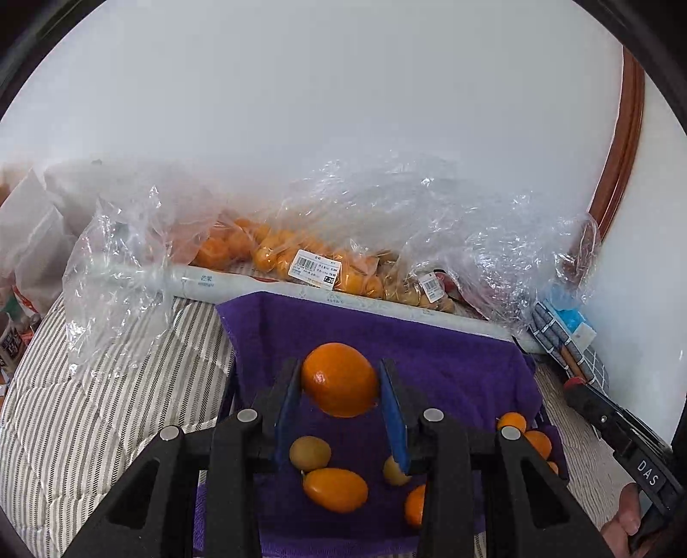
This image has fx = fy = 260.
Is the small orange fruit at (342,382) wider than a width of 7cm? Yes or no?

No.

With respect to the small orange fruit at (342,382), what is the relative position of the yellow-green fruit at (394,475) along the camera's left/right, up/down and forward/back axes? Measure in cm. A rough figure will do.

4cm right, then 9cm down, then 5cm forward.

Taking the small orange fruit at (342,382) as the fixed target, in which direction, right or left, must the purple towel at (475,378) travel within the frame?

Left.

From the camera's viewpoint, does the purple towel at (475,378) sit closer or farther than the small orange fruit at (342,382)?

Farther.

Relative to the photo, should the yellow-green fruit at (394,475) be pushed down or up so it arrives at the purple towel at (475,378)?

Up.

